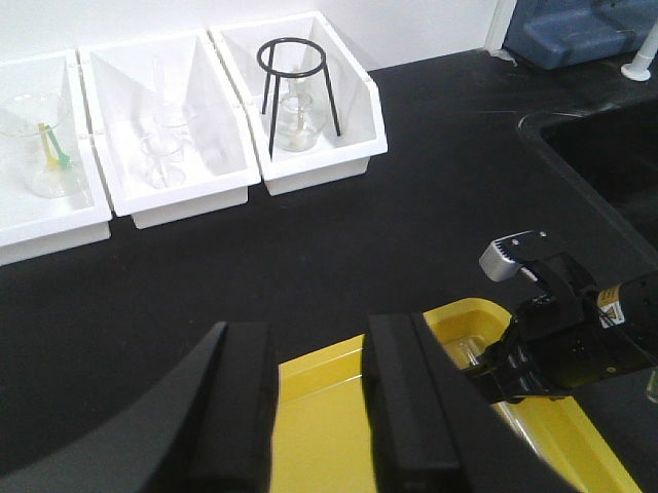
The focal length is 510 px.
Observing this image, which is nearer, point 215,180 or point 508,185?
point 215,180

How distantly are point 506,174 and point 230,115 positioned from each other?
364 millimetres

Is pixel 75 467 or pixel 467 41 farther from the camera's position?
pixel 467 41

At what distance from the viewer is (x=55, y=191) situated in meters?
0.60

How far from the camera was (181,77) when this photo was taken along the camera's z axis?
0.68 metres

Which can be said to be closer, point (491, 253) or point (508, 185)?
point (491, 253)

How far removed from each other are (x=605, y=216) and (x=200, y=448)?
662 mm

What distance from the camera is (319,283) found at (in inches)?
21.44

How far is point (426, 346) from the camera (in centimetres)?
10.1

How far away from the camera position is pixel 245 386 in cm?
9.1

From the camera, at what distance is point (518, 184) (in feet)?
2.15

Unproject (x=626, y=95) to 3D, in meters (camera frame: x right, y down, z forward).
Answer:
(0.475, -0.202, 0.791)

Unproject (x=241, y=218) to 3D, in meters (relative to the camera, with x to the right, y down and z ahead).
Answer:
(-0.094, -0.008, 0.600)

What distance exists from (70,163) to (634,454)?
2.169ft

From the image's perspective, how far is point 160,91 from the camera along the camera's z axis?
682 millimetres

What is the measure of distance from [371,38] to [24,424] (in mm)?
657

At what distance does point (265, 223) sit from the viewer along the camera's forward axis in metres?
0.60

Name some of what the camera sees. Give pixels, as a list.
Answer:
- glass flask [299,123]
